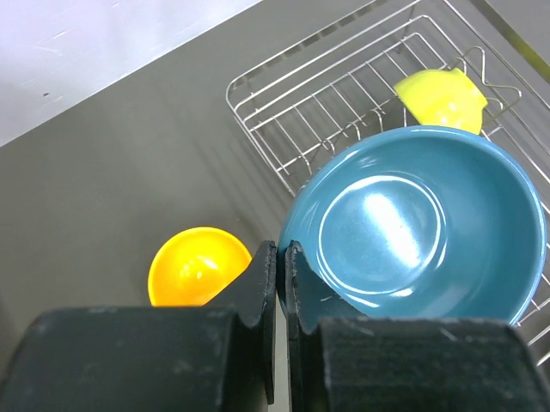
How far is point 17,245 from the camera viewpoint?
0.41m

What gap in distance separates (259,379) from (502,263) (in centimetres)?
14.3

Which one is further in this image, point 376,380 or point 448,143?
point 448,143

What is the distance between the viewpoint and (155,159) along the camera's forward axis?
0.44m

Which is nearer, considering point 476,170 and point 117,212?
point 476,170

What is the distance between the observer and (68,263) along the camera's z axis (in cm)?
40.6

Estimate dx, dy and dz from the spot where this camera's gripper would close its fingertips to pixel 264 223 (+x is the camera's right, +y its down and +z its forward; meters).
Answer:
(-0.020, 0.002, 0.271)

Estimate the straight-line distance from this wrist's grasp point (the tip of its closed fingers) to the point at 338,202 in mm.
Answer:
36

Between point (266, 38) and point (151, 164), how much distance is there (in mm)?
244

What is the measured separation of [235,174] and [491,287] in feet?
1.08

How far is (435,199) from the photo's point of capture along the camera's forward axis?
0.16m

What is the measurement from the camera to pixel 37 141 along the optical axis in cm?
44.4

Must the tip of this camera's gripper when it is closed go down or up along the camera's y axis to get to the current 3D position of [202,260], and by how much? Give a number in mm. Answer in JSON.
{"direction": "down", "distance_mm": 43}

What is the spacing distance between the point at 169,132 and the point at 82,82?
0.426 feet

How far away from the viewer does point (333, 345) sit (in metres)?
0.03

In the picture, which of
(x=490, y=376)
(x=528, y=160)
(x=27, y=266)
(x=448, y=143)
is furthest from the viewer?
(x=528, y=160)

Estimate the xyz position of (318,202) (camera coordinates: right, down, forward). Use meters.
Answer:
(0.018, -0.002, 0.152)

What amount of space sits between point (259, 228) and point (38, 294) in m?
0.28

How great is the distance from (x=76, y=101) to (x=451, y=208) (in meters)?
0.49

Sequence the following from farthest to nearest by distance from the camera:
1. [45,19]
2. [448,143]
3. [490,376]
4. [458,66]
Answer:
[458,66], [45,19], [448,143], [490,376]

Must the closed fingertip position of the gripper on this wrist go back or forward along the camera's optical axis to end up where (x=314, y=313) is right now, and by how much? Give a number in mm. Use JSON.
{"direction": "back", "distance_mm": 76}

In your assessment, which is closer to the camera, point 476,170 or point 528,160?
point 476,170

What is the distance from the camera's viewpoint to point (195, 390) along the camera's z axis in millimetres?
30

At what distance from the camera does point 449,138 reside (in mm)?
128

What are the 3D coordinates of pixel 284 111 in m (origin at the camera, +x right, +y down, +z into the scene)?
(0.007, -0.129, 0.452)

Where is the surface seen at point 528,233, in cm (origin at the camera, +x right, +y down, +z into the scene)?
(10.8, 1.2, 14.3)

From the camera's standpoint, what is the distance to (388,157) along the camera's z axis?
0.15 meters
